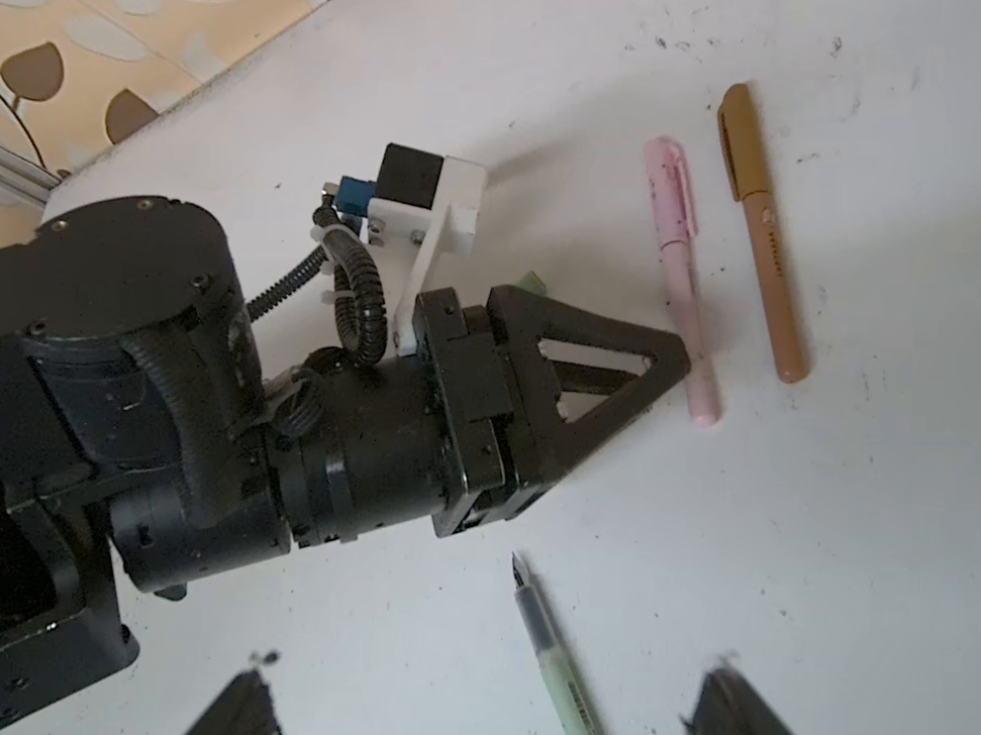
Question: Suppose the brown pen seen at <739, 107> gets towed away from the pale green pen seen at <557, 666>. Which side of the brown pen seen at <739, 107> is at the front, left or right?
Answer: right

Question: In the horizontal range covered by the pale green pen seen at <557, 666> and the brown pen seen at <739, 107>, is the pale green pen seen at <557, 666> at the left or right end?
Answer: left

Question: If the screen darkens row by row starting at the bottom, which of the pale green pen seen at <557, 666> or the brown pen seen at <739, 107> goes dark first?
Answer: the pale green pen

